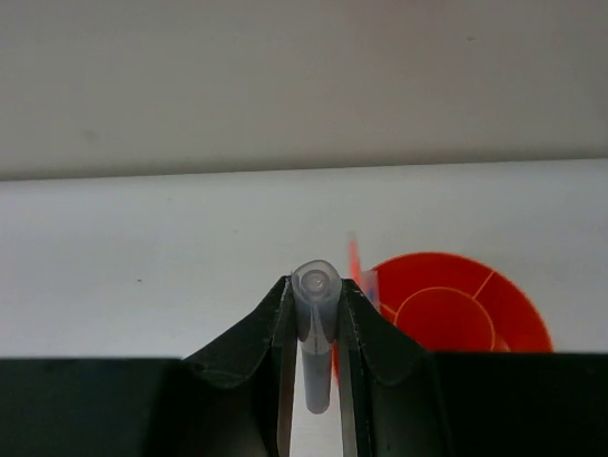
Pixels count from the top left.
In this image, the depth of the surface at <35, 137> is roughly 53.5 centimetres.
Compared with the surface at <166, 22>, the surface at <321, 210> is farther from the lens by 9.2 centimetres.
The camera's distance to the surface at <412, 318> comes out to 30.1 centimetres.
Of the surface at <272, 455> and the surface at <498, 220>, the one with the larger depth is the surface at <498, 220>.
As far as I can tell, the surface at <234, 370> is 7.2 centimetres from the camera.
